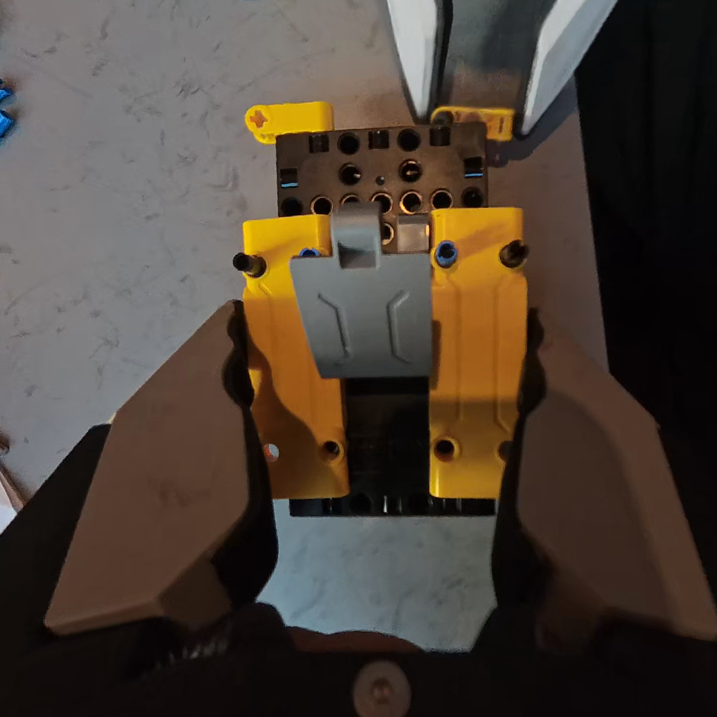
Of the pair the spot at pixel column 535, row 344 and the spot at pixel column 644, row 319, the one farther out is the spot at pixel column 644, row 319.
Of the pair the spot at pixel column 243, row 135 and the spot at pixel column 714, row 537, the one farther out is the spot at pixel column 243, row 135.
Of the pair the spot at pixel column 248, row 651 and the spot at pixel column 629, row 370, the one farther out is the spot at pixel column 629, row 370.
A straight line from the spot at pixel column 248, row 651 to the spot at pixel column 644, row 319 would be 27.4 cm long.
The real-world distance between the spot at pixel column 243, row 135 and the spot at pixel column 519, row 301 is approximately 10.4 cm.
